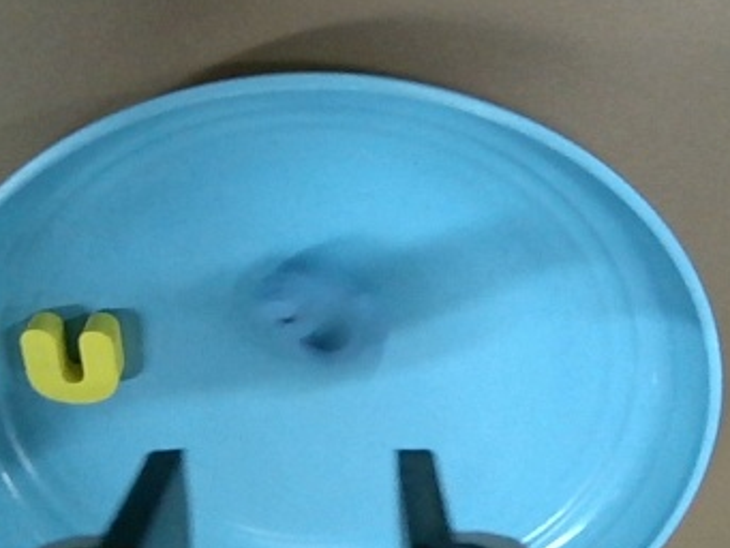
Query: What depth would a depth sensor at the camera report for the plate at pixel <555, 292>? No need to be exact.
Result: I'd say 0.21 m.
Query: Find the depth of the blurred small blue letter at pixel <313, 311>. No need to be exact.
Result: Estimated at 0.21 m.
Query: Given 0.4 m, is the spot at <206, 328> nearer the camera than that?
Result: yes
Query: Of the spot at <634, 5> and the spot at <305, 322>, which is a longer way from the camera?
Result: The spot at <305, 322>.
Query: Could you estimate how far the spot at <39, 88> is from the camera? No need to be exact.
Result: Maybe 0.18 m.
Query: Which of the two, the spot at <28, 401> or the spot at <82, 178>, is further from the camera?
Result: The spot at <28, 401>, it's more distant.
